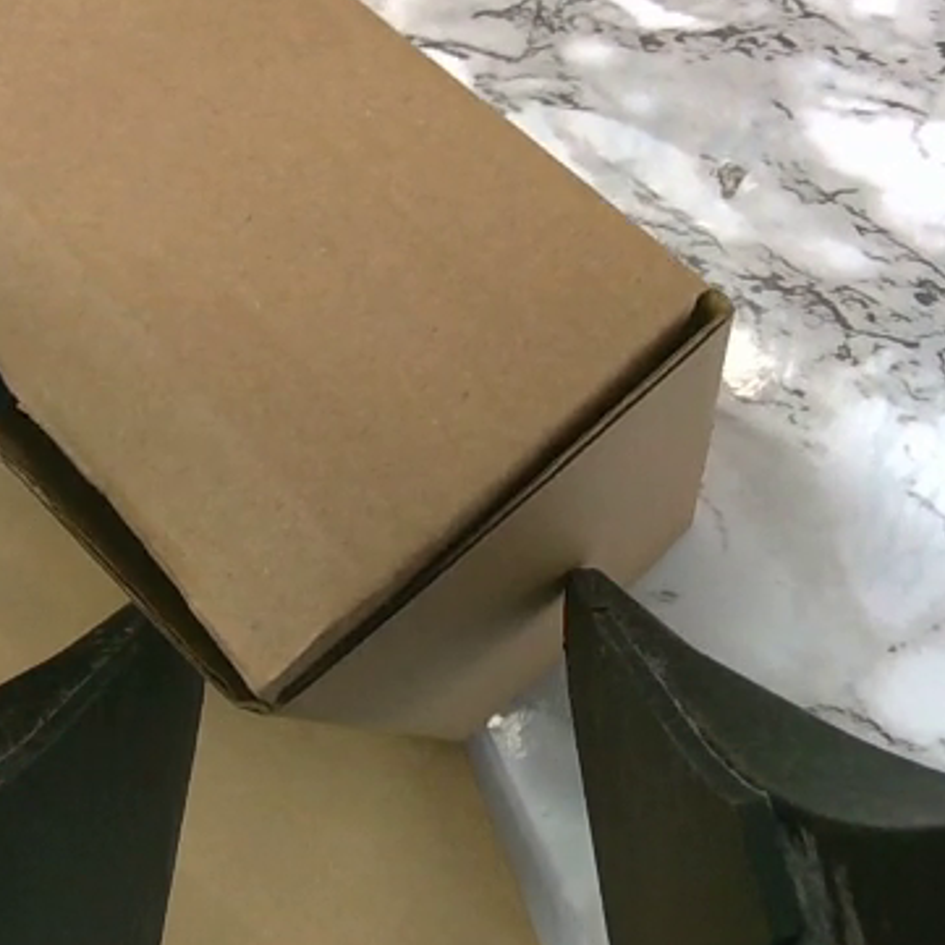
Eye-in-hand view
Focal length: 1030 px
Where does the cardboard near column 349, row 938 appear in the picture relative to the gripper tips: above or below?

In the picture, the cardboard near column 349, row 938 is below the gripper tips.

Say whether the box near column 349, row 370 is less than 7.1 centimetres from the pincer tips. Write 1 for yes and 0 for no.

1

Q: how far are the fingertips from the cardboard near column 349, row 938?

Around 10.3 centimetres to the cardboard near column 349, row 938.

